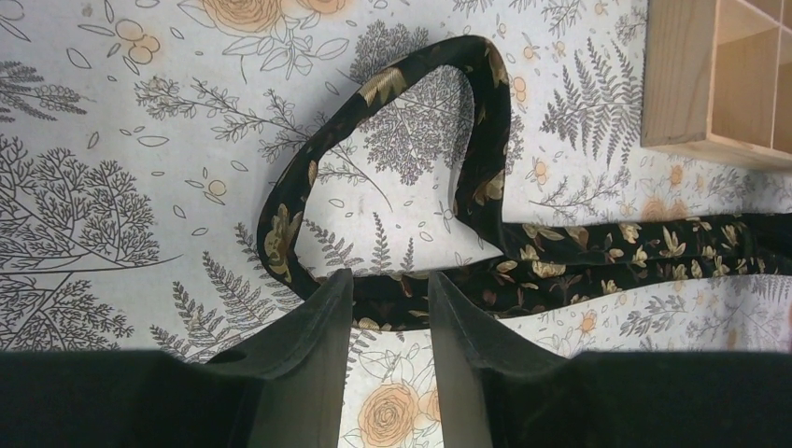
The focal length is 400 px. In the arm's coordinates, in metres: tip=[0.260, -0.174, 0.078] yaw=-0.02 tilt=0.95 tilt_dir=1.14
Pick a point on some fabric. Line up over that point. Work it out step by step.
Fabric: at (565, 265)
Where the gripper would land: (327, 260)
Error right in the picture ~ 0.163 m
Error up in the picture ~ -0.011 m
Picture right, in the arm's axes = (cos(yaw), sin(yaw)) = (cos(-0.02), sin(-0.02)) = (1.000, -0.020)
Picture up, in the arm's axes = (-sin(yaw), cos(yaw)) = (0.020, 1.000)
Move = error right * picture right + error up * picture up = 0.163 * (1.000, -0.020) + (-0.011) * (0.020, 1.000) = (0.163, -0.014) m
Goal = tip + move = (0.260, -0.174) + (0.163, -0.014) = (0.423, -0.188) m
Length of the move = sqrt(0.163**2 + (-0.014)**2) = 0.164 m
Already lined up (within 0.02 m)? 0.164 >= 0.02, so no
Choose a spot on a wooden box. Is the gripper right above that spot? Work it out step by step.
Wooden box: at (724, 83)
Where the gripper would land: (327, 260)
Error right in the picture ~ 0.391 m
Error up in the picture ~ 0.150 m
Picture right, in the arm's axes = (cos(yaw), sin(yaw)) = (cos(-0.02), sin(-0.02)) = (1.000, -0.020)
Picture up, in the arm's axes = (-sin(yaw), cos(yaw)) = (0.020, 1.000)
Move = error right * picture right + error up * picture up = 0.391 * (1.000, -0.020) + 0.150 * (0.020, 1.000) = (0.394, 0.142) m
Goal = tip + move = (0.260, -0.174) + (0.394, 0.142) = (0.654, -0.032) m
Length of the move = sqrt(0.394**2 + 0.142**2) = 0.419 m
Lined up (within 0.02 m)? 0.419 >= 0.02, so no
